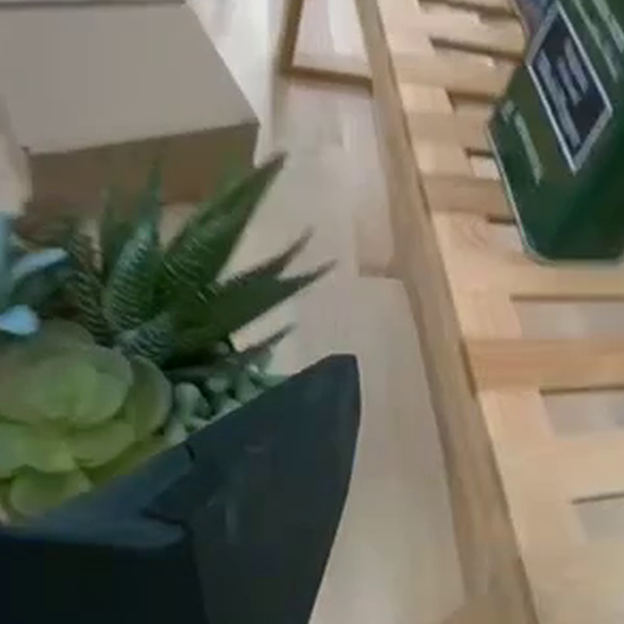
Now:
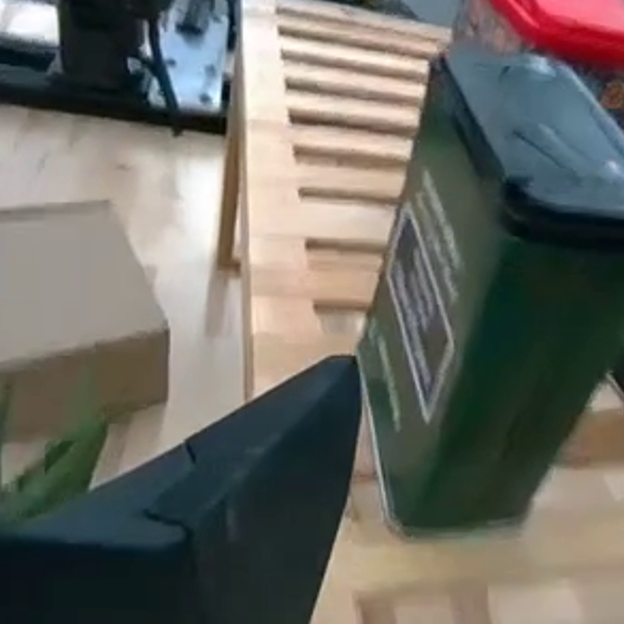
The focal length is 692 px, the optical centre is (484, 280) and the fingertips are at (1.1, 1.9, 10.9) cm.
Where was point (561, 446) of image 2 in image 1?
out of view
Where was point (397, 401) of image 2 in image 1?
[538, 162]
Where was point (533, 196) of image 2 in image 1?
out of view
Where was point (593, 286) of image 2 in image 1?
out of view
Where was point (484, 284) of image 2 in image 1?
out of view
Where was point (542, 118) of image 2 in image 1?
out of view
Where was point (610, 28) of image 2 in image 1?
out of view
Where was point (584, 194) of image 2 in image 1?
out of view
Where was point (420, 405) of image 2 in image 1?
[567, 161]
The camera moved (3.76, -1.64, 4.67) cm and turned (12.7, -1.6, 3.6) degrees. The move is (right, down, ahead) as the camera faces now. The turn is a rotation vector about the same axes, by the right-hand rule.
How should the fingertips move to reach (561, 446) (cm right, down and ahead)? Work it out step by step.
In image 1: out of view, so can't triangulate
Depth by eye ≈ 13.2 cm
Right of the camera = (x − centre x) × depth ÷ focal length = (561 − 484) × 13.2 ÷ 692 = 1.5 cm
Down from the camera = (y − centre y) × depth ÷ focal length = (446 − 280) × 13.2 ÷ 692 = 3.2 cm
Offset = (right, down, depth) − fingertips = (1.5, 3.2, 13.2) − (1.1, 1.9, 10.9) = (0.4, 1.3, 2.3) cm
Would the fingertips close on that exact spot? no
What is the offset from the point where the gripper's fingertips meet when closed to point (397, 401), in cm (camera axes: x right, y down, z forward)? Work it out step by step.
In image 1: (538, 162)
Lens distortion: small
Without the rotation = (538, 162) rotated by (-12.7, 1.6, -3.6) degrees = (554, 313)
Parallax in x = 554 − 397 = 157 px
Pixels from centre = 554 − 484 = 70 px
Depth = (focal length × move right − pixels from centre × move ahead) ÷ parallax = (692 × 3.76 − 70 × 4.67) ÷ 157 = (2601.92 − 326.9) ÷ 157 = 2275.02 ÷ 157 = 14.5 cm
Right of the camera = (x − centre x) × depth ÷ focal length = (397 − 484) × 14.5 ÷ 692 = -1.8 cm
Down from the camera = (y − centre y) × depth ÷ focal length = (401 − 280) × 14.5 ÷ 692 = 2.5 cm
Offset = (right, down, depth) − fingertips = (-1.8, 2.5, 14.5) − (1.1, 1.9, 10.9) = (-2.9, 0.6, 3.6) cm
Would the fingertips close on that exact spot? no
